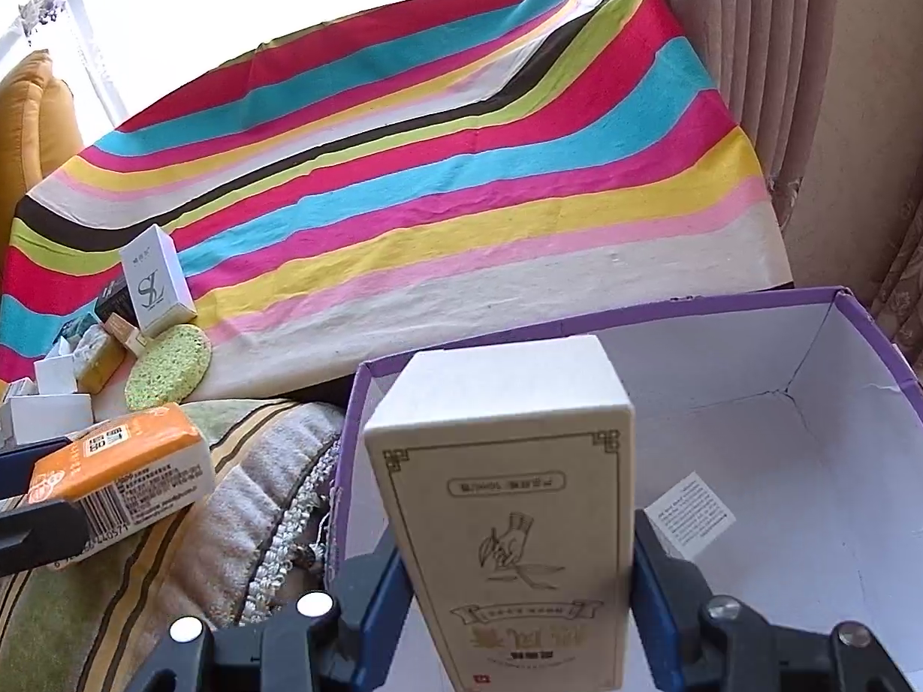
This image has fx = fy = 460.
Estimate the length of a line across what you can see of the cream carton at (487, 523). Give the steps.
True size ≈ 4.9 cm
Edges: (395, 533), (632, 509)
Size in pixels = sqrt((632 - 395)^2 + (533 - 509)^2) = 238 px
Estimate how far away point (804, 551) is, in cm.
25.3
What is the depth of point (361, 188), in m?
0.37
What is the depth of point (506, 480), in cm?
8.6
